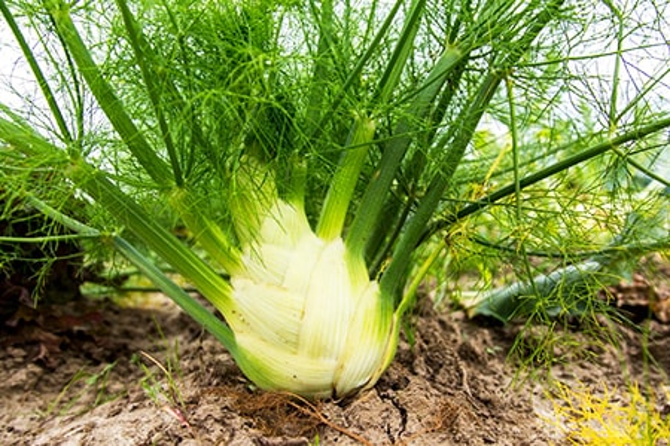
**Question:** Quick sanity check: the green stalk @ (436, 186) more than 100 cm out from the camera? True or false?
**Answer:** False

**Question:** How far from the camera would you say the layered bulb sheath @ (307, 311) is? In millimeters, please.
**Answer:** Approx. 670 mm

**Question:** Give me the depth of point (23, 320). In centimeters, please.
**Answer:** Approx. 87.1 cm

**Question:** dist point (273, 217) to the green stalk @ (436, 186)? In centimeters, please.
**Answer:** Approx. 9.6 cm

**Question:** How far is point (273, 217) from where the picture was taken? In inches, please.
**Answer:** Approx. 26.7 in

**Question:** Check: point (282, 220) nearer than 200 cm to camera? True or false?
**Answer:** True

